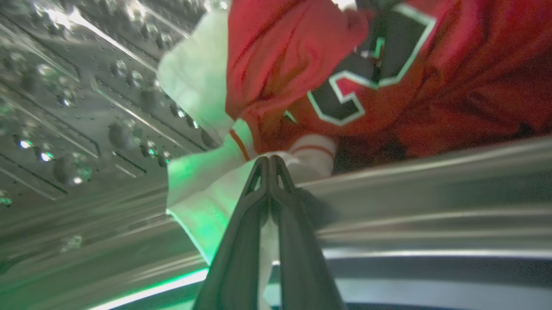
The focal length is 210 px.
Q1. Depth estimate for point (149, 157), please.
A1. 20 centimeters

Q2. Would you say point (138, 12) sits under 40 centimeters away from the camera? Yes or no?
A2. Yes

Q3. distance camera point (134, 54)
A3. 19 centimeters

Q4. From the camera, how far is point (90, 129)?
A4. 18 centimeters

Q5. Let me know the depth of point (125, 59).
A5. 19 centimeters

Q6. Compute the depth of point (119, 127) in camera coordinates.
A6. 19 centimeters

Q7. How far are point (125, 59) and point (138, 12) from each other?
A7. 4 centimeters

Q8. Distance of point (100, 28) from the lens?
A8. 18 centimeters

